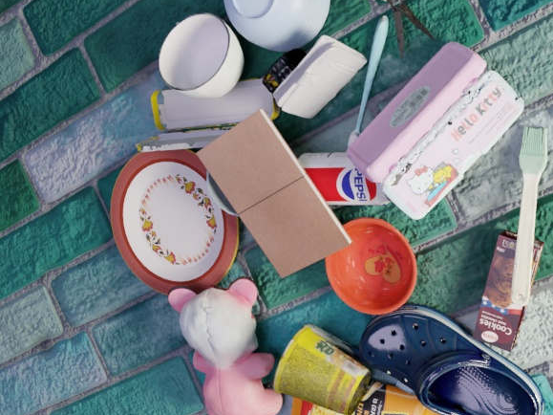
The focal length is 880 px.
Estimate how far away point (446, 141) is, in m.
1.028
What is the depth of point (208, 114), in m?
1.185
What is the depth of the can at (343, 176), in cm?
115.0
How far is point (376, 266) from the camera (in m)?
1.141
